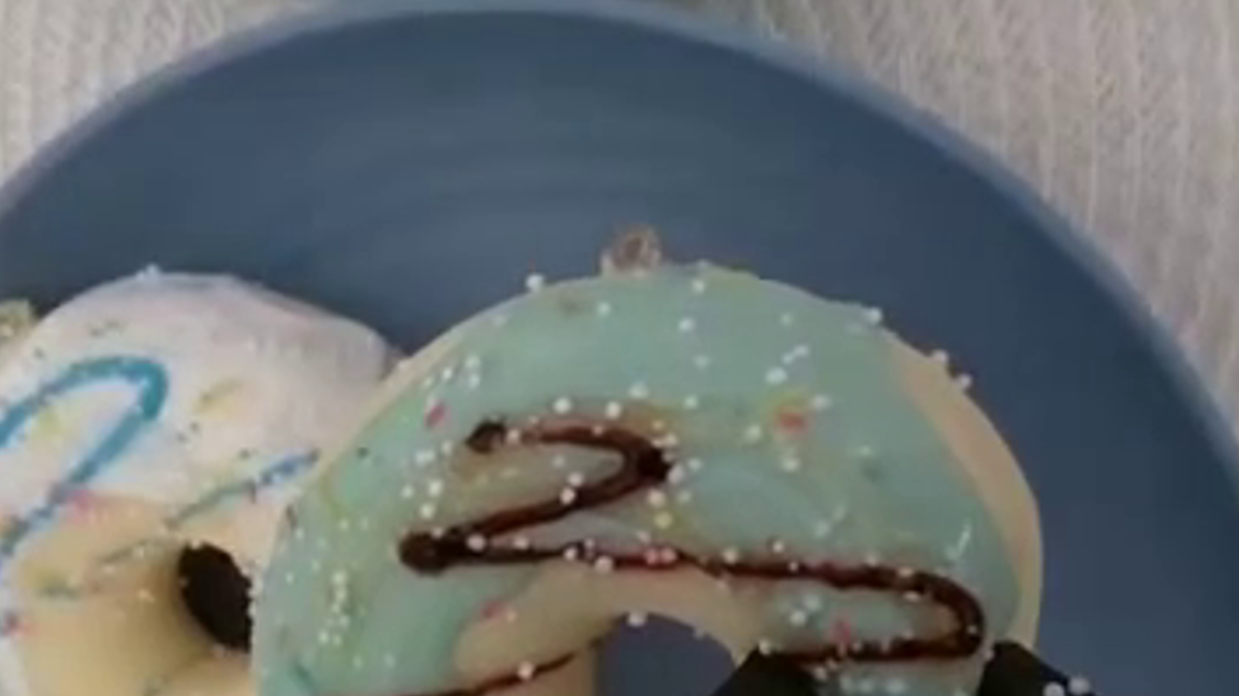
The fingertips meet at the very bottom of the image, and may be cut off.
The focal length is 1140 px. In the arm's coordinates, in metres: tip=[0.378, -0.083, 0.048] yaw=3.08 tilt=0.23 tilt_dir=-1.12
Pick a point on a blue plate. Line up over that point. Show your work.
Blue plate: pixel (1128, 431)
Where the gripper would land: (872, 670)
Offset right in the picture: about 0.030 m
Offset up in the picture: about 0.019 m
Picture right, in the arm's axes = (cos(yaw), sin(yaw)) = (cos(3.08), sin(3.08)) = (-0.998, 0.062)
Picture up, in the arm's axes = (-sin(yaw), cos(yaw)) = (-0.062, -0.998)
Move = offset right * picture right + offset up * picture up = 0.030 * (-0.998, 0.062) + 0.019 * (-0.062, -0.998) = (-0.031, -0.017) m
Goal = tip + move = (0.378, -0.083) + (-0.031, -0.017) = (0.347, -0.100) m
Distance to move = sqrt((-0.031)^2 + (-0.017)^2) = 0.035 m
Lined up before moving (within 0.02 m)? 0.035 >= 0.02, so no
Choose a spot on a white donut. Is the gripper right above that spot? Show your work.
White donut: pixel (96, 547)
Where the gripper would land: (872, 670)
Offset right in the picture: about -0.095 m
Offset up in the picture: about 0.005 m
Picture right, in the arm's axes = (cos(yaw), sin(yaw)) = (cos(3.08), sin(3.08)) = (-0.998, 0.062)
Picture up, in the arm's axes = (-sin(yaw), cos(yaw)) = (-0.062, -0.998)
Move = offset right * picture right + offset up * picture up = -0.095 * (-0.998, 0.062) + 0.005 * (-0.062, -0.998) = (0.095, -0.011) m
Goal = tip + move = (0.378, -0.083) + (0.095, -0.011) = (0.473, -0.094) m
Distance to move = sqrt(0.095^2 + (-0.011)^2) = 0.096 m
Lined up (within 0.02 m)? 0.096 >= 0.02, so no
